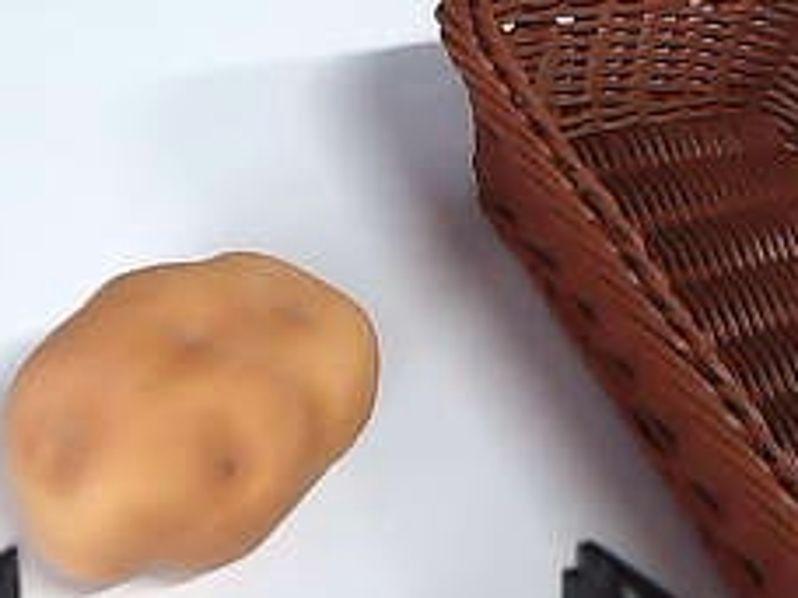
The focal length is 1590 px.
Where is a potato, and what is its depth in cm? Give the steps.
Pixel: (194, 417)
Edges: (36, 557), (316, 278)
Size in the image = sqrt((316 - 36)^2 + (557 - 278)^2) = 395 px
True size: about 9.0 cm
Distance = focal length * true size / size in the image = 1590 * 9.0 / 395 = 36.2 cm
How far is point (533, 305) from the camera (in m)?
0.474
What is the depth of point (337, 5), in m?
0.533
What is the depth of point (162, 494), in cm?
32.6
